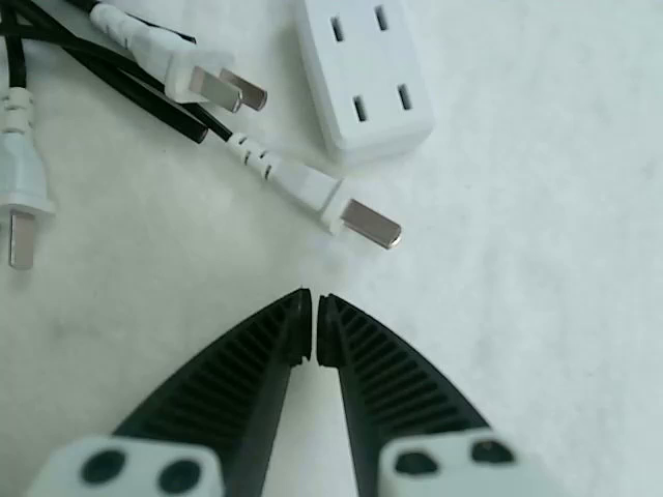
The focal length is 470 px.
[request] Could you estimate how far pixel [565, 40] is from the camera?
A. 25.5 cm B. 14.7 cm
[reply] B. 14.7 cm
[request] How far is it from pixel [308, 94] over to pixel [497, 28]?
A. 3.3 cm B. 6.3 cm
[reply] B. 6.3 cm
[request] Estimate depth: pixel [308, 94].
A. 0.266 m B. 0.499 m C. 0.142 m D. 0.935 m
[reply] C. 0.142 m
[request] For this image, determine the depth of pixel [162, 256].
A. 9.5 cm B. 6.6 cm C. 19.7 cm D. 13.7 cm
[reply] D. 13.7 cm
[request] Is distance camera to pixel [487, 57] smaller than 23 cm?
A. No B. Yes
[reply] B. Yes
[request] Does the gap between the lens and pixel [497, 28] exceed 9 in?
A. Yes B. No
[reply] B. No
